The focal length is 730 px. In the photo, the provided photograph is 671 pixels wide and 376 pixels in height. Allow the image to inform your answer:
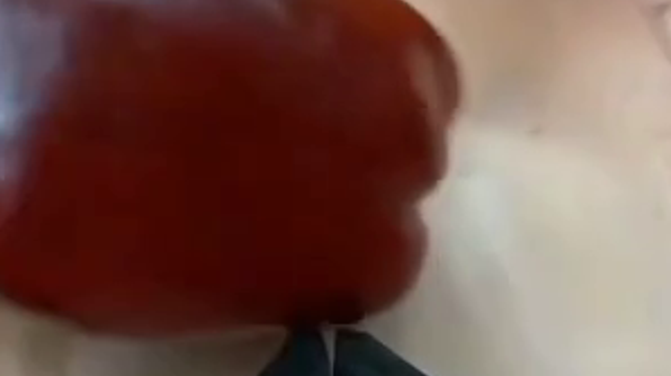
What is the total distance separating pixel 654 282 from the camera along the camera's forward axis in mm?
130

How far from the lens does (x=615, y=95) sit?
0.155 meters

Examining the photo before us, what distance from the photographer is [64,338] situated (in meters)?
0.135

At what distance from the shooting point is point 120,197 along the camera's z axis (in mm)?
87

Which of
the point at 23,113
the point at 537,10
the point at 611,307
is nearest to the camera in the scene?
the point at 23,113

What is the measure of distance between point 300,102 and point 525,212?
0.214 feet

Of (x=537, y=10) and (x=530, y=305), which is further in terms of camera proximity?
(x=537, y=10)

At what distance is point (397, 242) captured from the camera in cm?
11.0

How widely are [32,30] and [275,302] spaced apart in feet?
0.159

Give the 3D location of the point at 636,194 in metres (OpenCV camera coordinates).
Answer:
(0.055, 0.002, 0.141)

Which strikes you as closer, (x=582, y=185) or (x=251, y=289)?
(x=251, y=289)

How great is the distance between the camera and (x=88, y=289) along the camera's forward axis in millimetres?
92

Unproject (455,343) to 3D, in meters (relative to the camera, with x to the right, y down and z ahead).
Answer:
(0.020, 0.027, 0.127)

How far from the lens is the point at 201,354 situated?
13.0 centimetres

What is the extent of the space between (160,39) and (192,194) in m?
0.019

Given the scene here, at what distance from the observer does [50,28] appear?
0.083 meters

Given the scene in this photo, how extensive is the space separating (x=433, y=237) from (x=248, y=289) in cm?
5.1

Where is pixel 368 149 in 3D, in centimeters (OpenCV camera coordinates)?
(0.4, -0.5, 9.8)

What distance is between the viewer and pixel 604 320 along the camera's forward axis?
127 millimetres

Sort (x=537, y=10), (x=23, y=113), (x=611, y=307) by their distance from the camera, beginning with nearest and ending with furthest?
(x=23, y=113) < (x=611, y=307) < (x=537, y=10)

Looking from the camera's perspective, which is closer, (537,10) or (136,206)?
(136,206)

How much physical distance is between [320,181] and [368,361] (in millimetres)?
24
